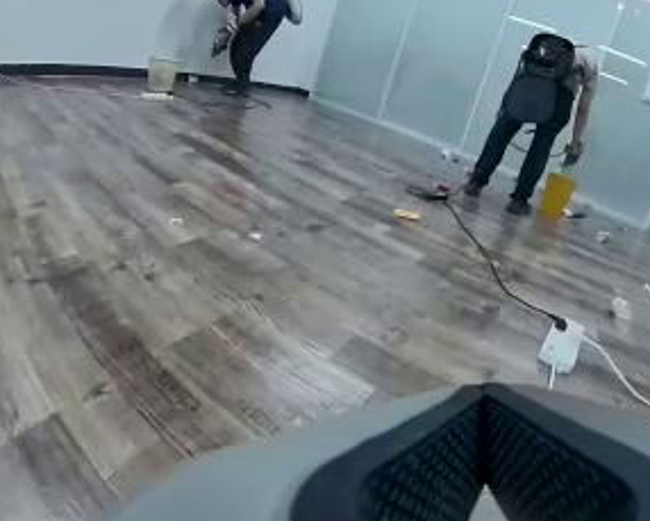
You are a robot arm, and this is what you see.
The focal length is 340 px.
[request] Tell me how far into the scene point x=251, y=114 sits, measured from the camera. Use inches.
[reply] The camera is 99.3in from point x=251, y=114.
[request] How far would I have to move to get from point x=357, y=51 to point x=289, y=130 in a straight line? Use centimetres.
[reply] 215.9cm or so.
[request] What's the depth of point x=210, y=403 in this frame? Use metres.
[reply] It's about 0.560m away.
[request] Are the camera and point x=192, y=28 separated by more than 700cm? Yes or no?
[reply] no
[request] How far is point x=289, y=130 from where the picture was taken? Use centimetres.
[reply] It's roughly 235.9cm from the lens.
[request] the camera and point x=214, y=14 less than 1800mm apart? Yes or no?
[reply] no
